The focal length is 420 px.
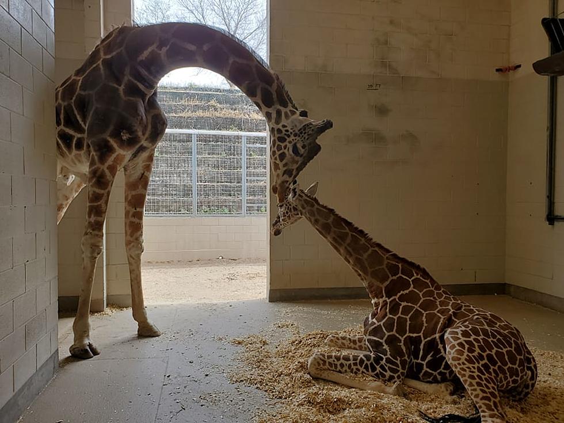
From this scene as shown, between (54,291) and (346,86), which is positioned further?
(346,86)

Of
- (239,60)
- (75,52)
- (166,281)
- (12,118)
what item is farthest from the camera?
(166,281)

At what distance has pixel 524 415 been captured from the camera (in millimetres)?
2119

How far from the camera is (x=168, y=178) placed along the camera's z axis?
27.4ft

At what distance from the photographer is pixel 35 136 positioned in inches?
91.4

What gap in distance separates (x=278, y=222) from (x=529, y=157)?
3.56 meters

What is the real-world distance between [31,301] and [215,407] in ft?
3.73

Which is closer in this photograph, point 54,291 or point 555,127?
point 54,291

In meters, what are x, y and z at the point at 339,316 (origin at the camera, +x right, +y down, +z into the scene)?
(0.56, 1.01, 4.04)

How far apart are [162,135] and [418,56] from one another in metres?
3.27

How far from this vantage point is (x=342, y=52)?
4.81 meters

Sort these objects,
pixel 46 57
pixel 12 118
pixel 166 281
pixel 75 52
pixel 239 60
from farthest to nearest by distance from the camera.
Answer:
pixel 166 281
pixel 75 52
pixel 239 60
pixel 46 57
pixel 12 118

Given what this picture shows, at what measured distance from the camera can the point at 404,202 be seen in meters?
4.96

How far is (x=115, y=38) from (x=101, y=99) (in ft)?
1.74

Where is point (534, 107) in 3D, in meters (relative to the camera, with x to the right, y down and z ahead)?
(2.85, -1.17, 4.74)

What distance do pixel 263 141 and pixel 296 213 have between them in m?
6.31

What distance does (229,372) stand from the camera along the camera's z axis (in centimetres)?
267

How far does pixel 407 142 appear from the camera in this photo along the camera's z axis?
496cm

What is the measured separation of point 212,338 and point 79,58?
3.05m

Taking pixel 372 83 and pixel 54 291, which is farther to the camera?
pixel 372 83

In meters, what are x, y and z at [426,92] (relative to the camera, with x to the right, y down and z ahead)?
(1.71, -1.42, 4.99)

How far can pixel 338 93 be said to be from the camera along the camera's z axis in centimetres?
480

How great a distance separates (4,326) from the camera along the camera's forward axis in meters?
1.93
